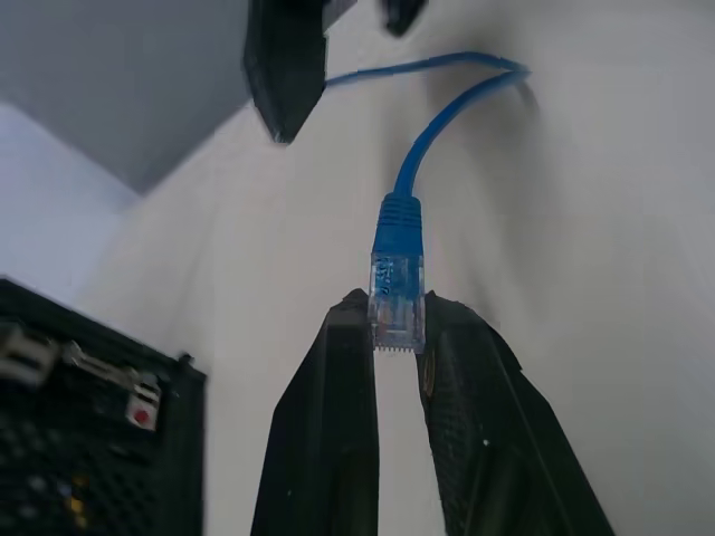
<question>What is the direct line distance between the point at (0, 308) and the point at (378, 172)? Give it in meters. A rough figure will do.</question>
<answer>0.21 m</answer>
<question>How far is it from the point at (269, 48) over to the point at (474, 353)? Give it in meters. A rough figure will do.</question>
<answer>0.11 m</answer>
<question>Distance, the point at (83, 153) to the point at (531, 308)? Give it in meters. A rough figure will do.</question>
<answer>0.93 m</answer>
